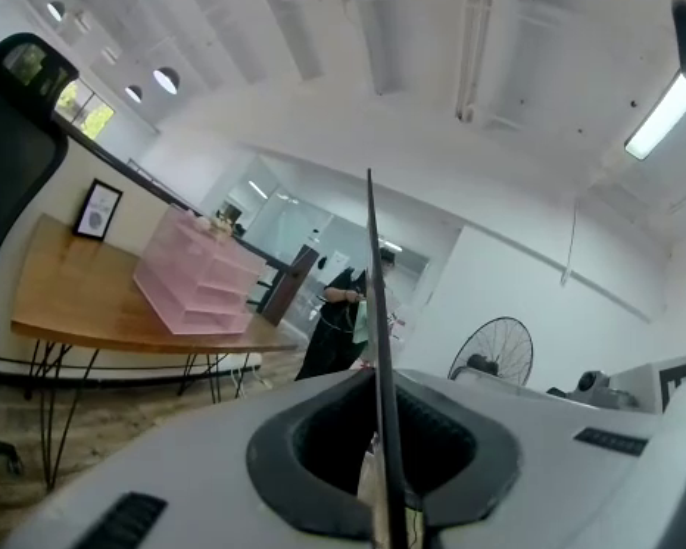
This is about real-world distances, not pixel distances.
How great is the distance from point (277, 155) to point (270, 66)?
2.013m

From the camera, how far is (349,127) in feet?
7.870

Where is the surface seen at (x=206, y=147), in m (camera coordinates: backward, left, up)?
(-3.369, 2.480, 2.172)

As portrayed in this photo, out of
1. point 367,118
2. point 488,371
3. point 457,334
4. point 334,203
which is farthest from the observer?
point 334,203

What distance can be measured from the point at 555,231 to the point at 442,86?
2.072m

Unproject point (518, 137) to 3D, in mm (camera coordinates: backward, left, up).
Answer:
(-1739, -1915, 1526)

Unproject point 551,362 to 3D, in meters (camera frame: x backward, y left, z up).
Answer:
(-1.281, -1.641, -0.761)

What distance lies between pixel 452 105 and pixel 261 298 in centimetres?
287.6

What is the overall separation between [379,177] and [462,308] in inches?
58.60

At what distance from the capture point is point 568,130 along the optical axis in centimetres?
125.5

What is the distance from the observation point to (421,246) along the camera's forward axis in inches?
148.54

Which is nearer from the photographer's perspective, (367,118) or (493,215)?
(493,215)

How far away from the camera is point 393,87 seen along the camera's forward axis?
7.695 feet

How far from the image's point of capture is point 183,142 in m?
3.759

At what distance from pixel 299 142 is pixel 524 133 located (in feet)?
8.795

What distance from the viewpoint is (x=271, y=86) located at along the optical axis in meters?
3.210

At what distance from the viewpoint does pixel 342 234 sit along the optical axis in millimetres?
4340

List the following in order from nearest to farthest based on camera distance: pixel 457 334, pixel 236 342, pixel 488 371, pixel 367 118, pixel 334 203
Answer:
pixel 236 342 < pixel 488 371 < pixel 457 334 < pixel 367 118 < pixel 334 203

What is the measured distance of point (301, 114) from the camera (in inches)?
107.60

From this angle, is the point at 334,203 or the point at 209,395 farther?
the point at 334,203

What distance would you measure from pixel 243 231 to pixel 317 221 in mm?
1528

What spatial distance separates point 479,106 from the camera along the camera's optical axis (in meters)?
1.693

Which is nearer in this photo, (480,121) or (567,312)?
(567,312)
